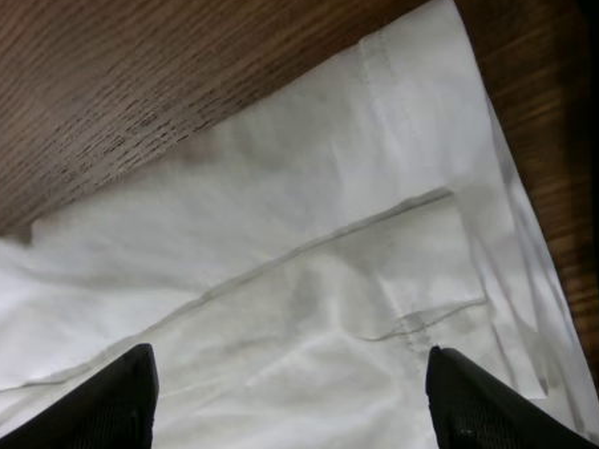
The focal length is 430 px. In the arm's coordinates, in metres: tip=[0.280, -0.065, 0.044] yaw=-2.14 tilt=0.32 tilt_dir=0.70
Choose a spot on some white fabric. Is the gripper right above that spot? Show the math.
White fabric: at (322, 243)
Where the gripper would land: (345, 272)
Gap right in the picture: about -0.009 m
Gap up in the picture: about 0.008 m
Picture right, in the arm's axes = (cos(yaw), sin(yaw)) = (cos(-2.14), sin(-2.14)) = (-0.539, -0.842)
Picture up, in the arm's axes = (-sin(yaw), cos(yaw)) = (0.842, -0.539)
Move = gap right * picture right + gap up * picture up = -0.009 * (-0.539, -0.842) + 0.008 * (0.842, -0.539) = (0.012, 0.003) m
Target = tip + move = (0.280, -0.065) + (0.012, 0.003) = (0.292, -0.062) m
Length of the move = sqrt(0.012^2 + 0.003^2) = 0.012 m
Lined up (within 0.02 m)? 0.012 < 0.02, so yes
